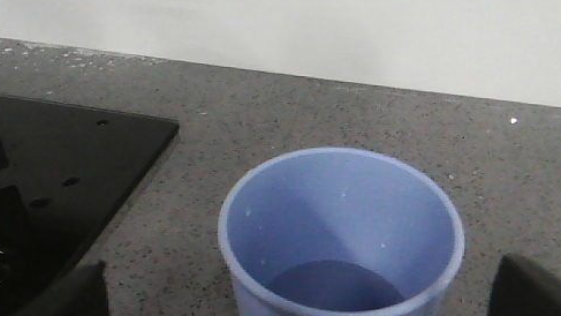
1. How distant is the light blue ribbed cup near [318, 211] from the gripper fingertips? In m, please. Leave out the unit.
0.116
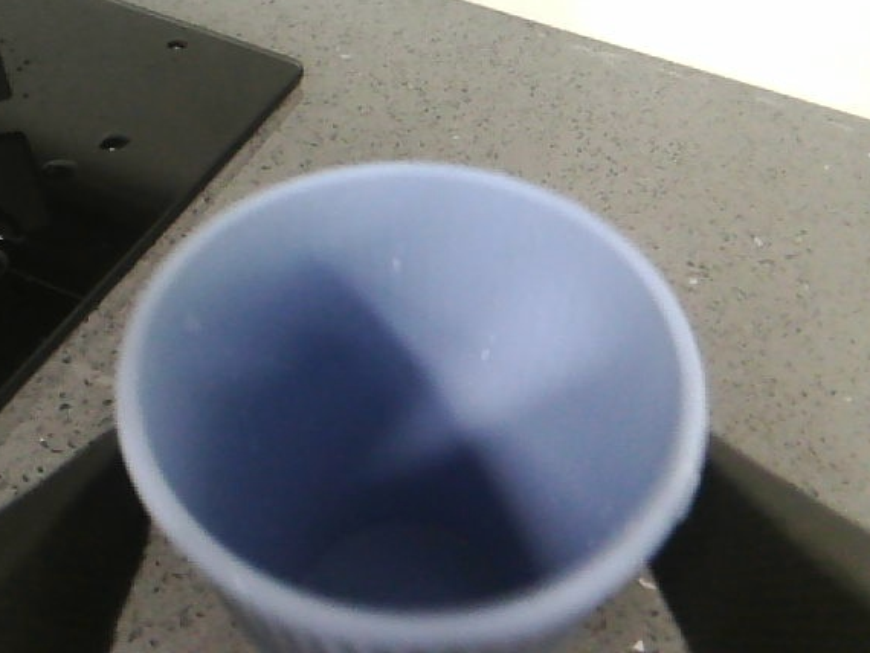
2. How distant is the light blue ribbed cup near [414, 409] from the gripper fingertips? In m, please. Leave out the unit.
0.034
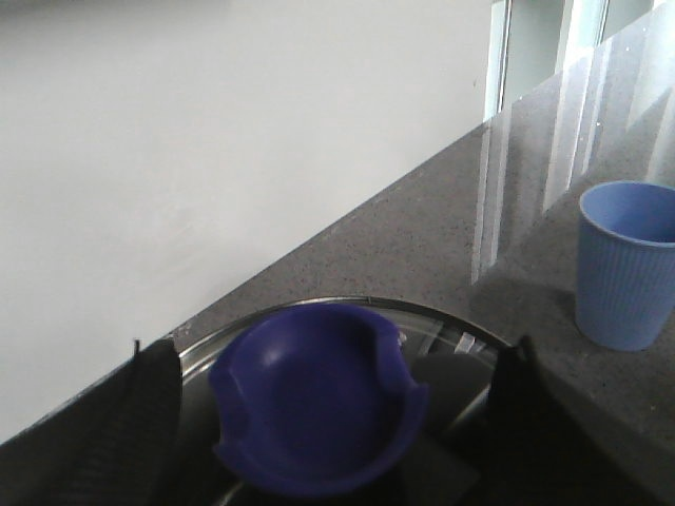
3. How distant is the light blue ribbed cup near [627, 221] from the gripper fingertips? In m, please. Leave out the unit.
0.339
